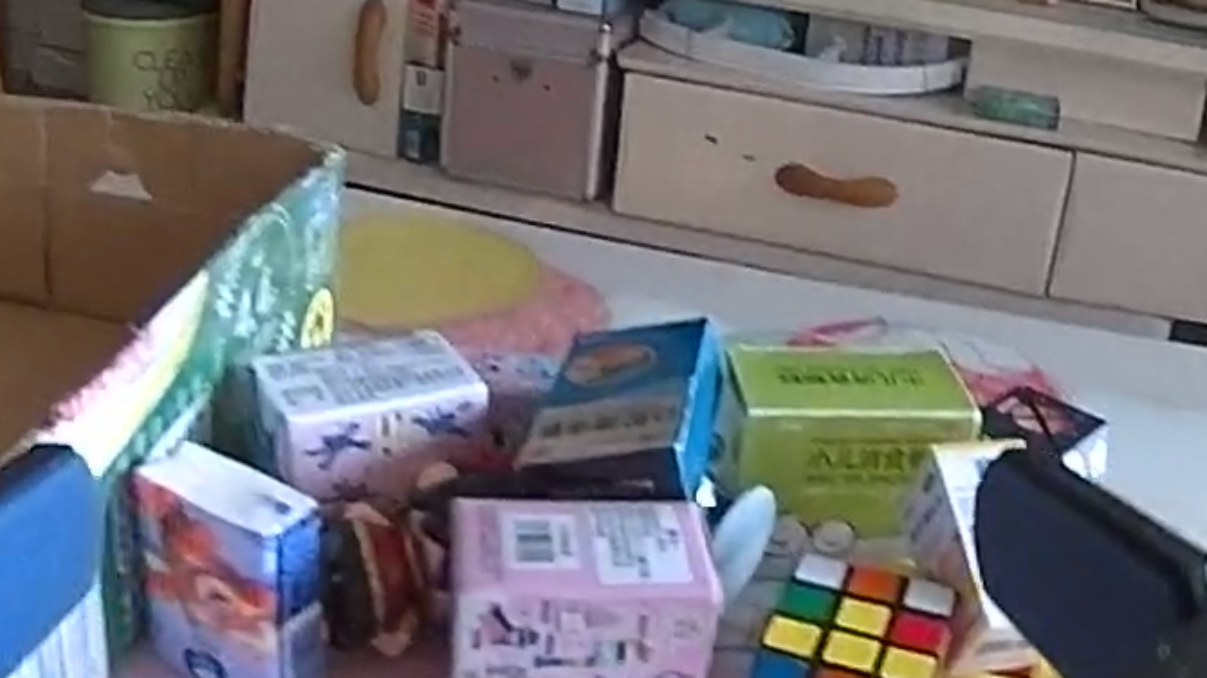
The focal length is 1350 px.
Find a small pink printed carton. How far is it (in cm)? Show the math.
Location: (585, 610)
Edges: (451, 634), (713, 634)
Apparent span = 713 − 451 = 262 px
Physical span ≈ 6.8 cm
Depth = focal length × physical span / apparent span = 1350 × 6.8 / 262 = 35.0 cm
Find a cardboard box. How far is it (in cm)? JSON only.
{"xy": [836, 430], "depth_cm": 42.3}
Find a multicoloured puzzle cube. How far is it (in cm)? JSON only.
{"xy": [856, 642], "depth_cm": 34.2}
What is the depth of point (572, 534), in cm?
35.0
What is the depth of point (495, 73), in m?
1.599
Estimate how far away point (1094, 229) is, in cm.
141.8
